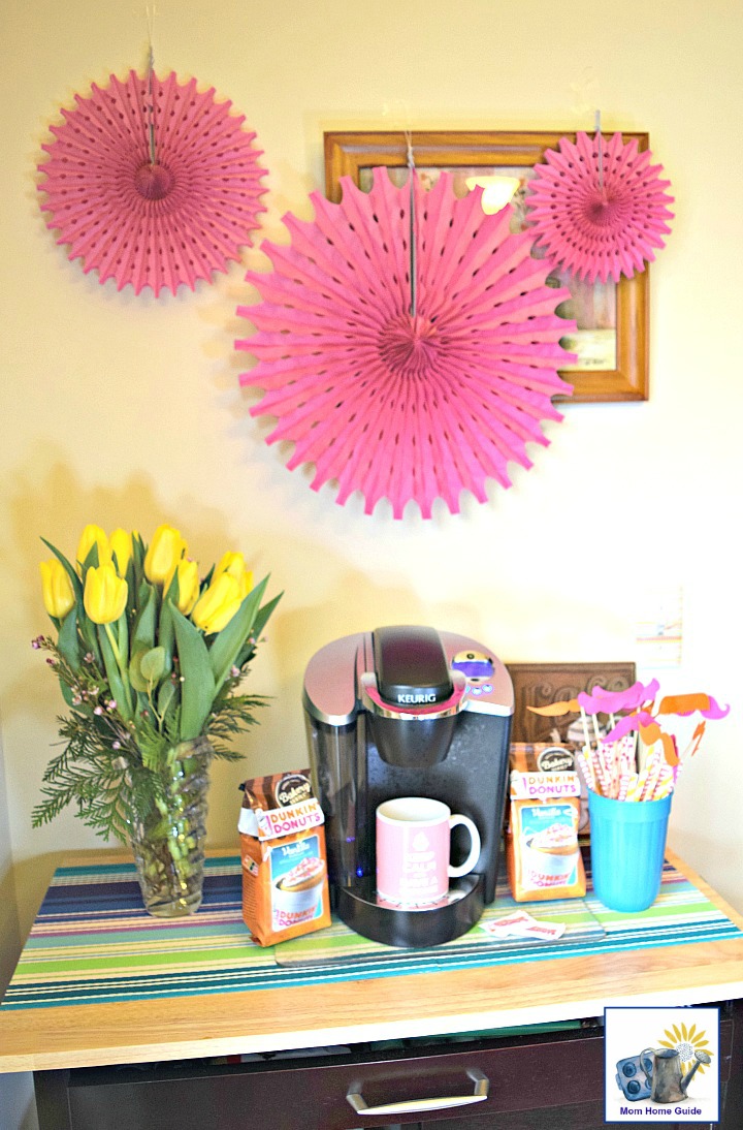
depth from camera for the tulip bouquet
I need it in centimeters.
Around 149 cm.
Distance of the dunkin donuts coffee bag located at column 284, row 857 from the lens? I need it in centimeters.
Around 147 cm.
What is the depth value of the clear glass vase? I need it in centimeters.
Around 153 cm.
Between the spot at pixel column 633, row 516 and the keurig coffee maker, which is at greater depth?
The spot at pixel column 633, row 516.
I need to know which of the spot at pixel column 420, row 682 and the spot at pixel column 586, row 58 is farther from the camera.
The spot at pixel column 586, row 58.
